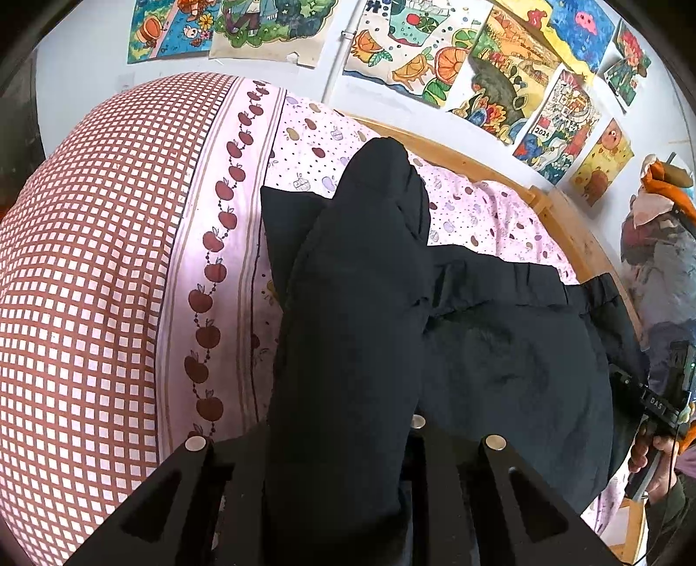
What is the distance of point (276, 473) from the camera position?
0.062 meters

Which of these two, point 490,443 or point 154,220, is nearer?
point 490,443

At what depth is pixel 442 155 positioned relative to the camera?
0.556 m

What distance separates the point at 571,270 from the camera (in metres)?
0.442

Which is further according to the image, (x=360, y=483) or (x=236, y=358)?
(x=236, y=358)

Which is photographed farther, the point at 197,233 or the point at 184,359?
the point at 197,233

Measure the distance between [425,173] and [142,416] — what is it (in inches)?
18.91

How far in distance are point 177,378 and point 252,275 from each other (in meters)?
0.099

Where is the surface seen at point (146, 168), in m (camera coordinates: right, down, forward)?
(-0.157, -0.106, 0.150)

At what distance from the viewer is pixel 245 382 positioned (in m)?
0.171

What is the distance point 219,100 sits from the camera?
205 millimetres

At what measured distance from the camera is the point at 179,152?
171 mm

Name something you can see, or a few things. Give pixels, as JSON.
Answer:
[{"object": "large black garment", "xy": [500, 348]}, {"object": "red checked quilt", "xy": [87, 283]}]

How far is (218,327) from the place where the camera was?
0.174 m

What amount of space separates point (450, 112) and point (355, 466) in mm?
734

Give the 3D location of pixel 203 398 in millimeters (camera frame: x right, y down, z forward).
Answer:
(-90, 62, 148)

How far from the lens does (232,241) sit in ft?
0.660

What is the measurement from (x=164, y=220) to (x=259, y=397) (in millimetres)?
145
